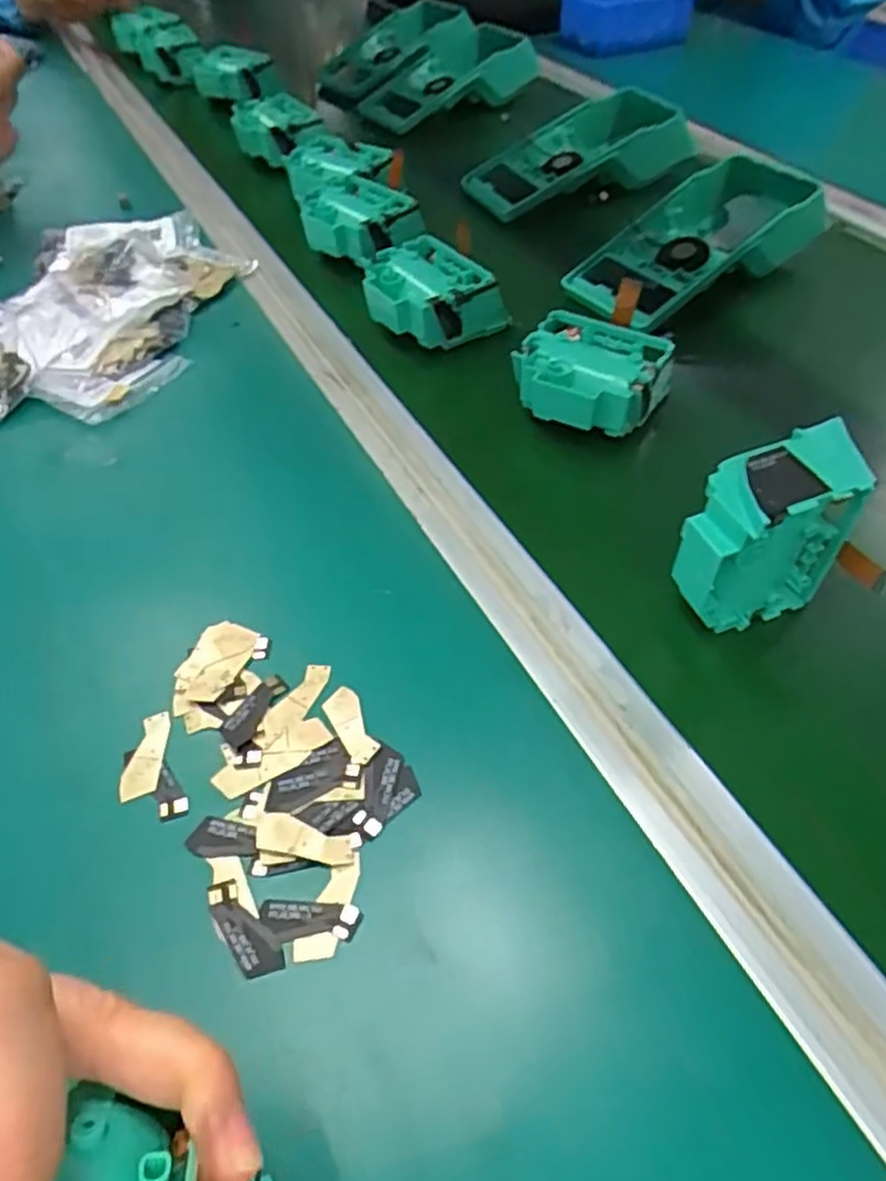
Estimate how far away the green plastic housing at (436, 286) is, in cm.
47.4
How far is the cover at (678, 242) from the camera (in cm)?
49.2
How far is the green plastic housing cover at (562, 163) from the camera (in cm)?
58.7
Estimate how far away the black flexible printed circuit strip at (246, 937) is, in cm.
25.1
